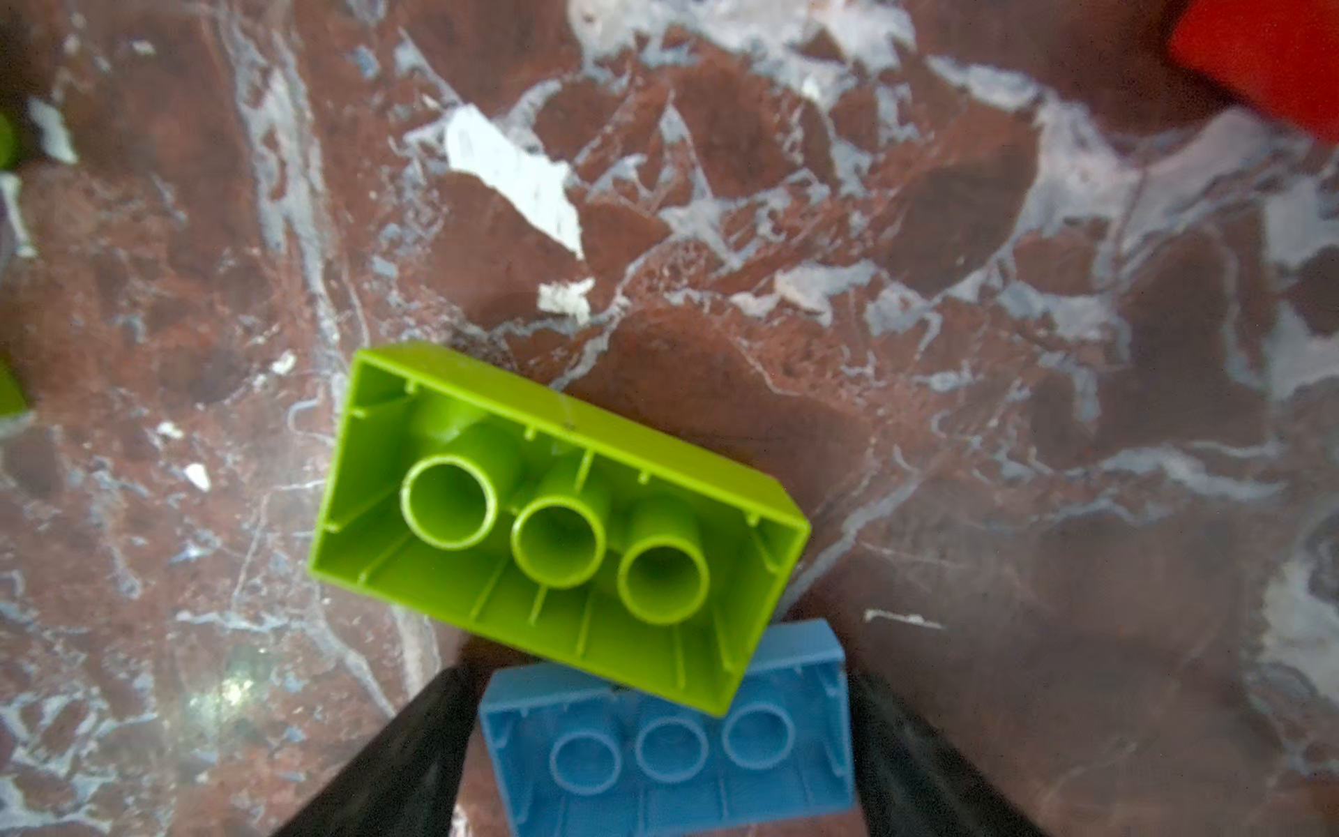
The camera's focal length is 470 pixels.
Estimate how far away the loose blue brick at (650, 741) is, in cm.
8.2
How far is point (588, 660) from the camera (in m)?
0.069
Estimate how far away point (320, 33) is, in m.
0.072
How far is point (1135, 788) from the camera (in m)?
0.103
